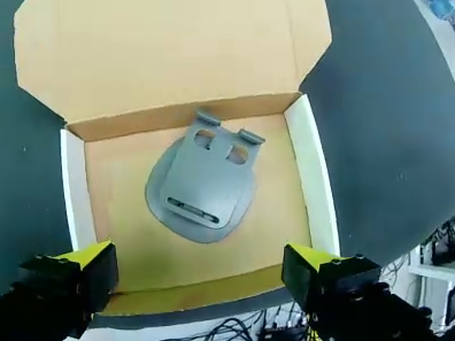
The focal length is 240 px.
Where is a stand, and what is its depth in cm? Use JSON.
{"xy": [201, 191], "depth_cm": 17.7}
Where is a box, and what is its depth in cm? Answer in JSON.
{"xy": [309, 165], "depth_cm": 18.5}
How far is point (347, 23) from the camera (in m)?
0.252
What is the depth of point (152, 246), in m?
0.185
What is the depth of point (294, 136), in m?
0.202
